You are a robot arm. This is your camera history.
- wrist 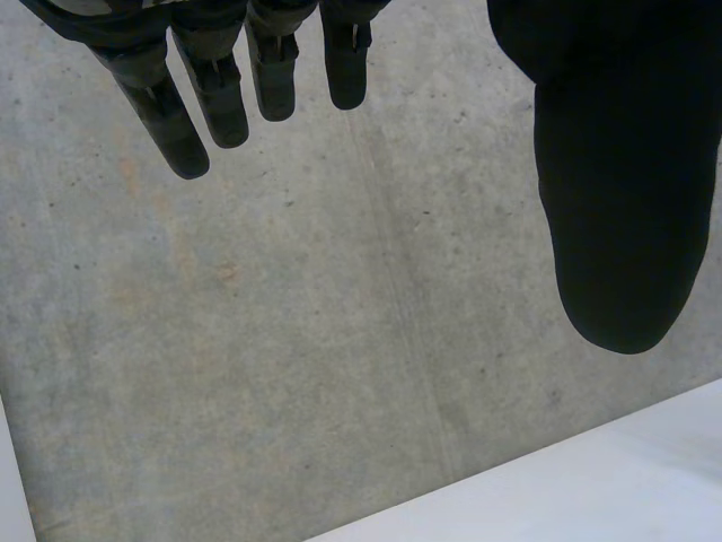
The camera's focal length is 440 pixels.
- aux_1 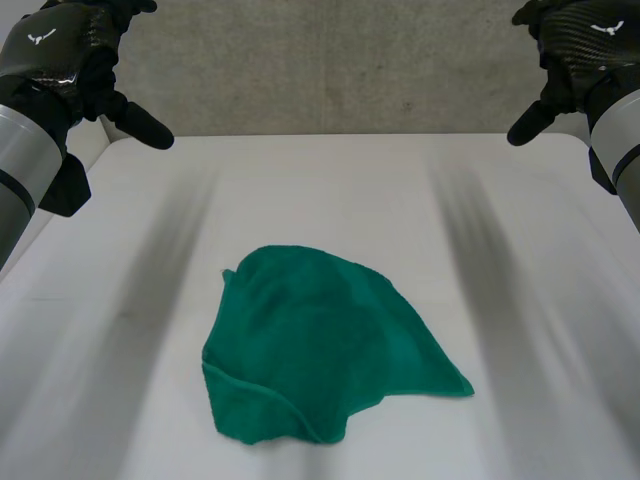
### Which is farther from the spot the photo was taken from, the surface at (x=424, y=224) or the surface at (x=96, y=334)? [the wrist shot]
The surface at (x=424, y=224).

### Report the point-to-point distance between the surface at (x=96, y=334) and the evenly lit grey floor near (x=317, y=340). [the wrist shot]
0.310 m.

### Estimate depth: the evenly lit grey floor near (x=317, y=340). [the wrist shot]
0.673 m.

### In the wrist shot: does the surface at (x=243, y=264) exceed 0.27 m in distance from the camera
Yes.

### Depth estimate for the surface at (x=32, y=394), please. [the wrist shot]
0.596 m.

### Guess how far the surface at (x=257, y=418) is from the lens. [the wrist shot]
0.649 m.

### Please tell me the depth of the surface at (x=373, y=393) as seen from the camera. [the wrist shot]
0.685 m.

